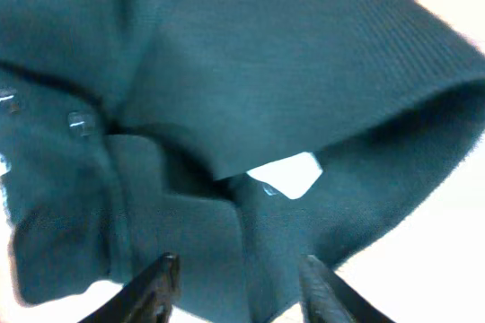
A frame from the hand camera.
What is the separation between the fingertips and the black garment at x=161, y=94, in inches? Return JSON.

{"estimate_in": 3.4}

